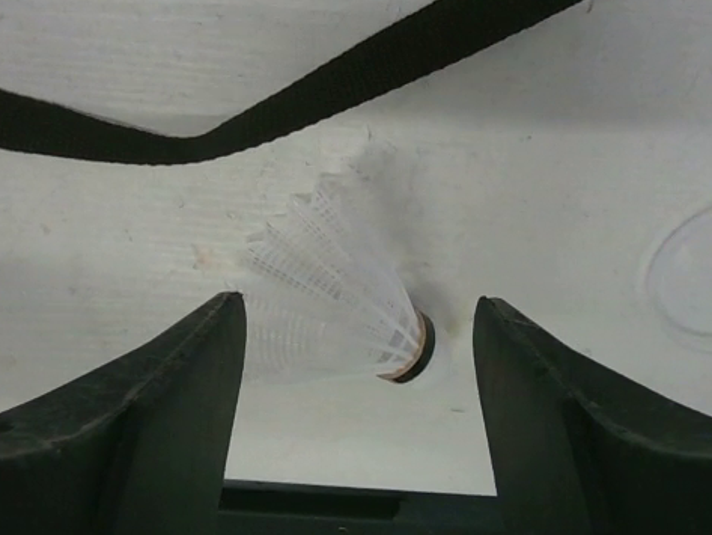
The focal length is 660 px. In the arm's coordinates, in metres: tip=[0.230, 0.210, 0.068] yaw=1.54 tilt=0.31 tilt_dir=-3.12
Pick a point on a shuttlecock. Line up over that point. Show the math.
Shuttlecock: pixel (336, 324)
Spot straight below the gripper: (363, 173)
Gap right in the image ≈ -0.010 m
Gap up in the image ≈ -0.063 m
Image right, in the arm's axes = (cos(yaw), sin(yaw)) = (cos(1.54), sin(1.54)) = (0.031, 1.000)
Image up, in the arm's axes = (-sin(yaw), cos(yaw)) = (-1.000, 0.031)
Move = gap right × image right + gap up × image up = -0.010 × (0.031, 1.000) + (-0.063) × (-1.000, 0.031) = (0.063, -0.012) m
New position = tip + move = (0.230, 0.210) + (0.063, -0.012) = (0.293, 0.198) m
Distance to move = √(0.063² + (-0.012)²) = 0.064 m
Lined up to begin with (within 0.02 m)? 0.064 ≥ 0.02, so no
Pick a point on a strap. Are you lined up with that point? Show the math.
Strap: pixel (413, 39)
Spot straight below the gripper: (363, 173)
Gap right in the image ≈ 0.015 m
Gap up in the image ≈ 0.042 m
Image right, in the arm's axes = (cos(yaw), sin(yaw)) = (cos(1.54), sin(1.54)) = (0.031, 1.000)
Image up, in the arm's axes = (-sin(yaw), cos(yaw)) = (-1.000, 0.031)
Move = gap right × image right + gap up × image up = 0.015 × (0.031, 1.000) + 0.042 × (-1.000, 0.031) = (-0.042, 0.016) m
New position = tip + move = (0.230, 0.210) + (-0.042, 0.016) = (0.188, 0.226) m
Distance to move = √((-0.042)² + 0.016²) = 0.045 m
Lined up (within 0.02 m)? 0.045 ≥ 0.02, so no
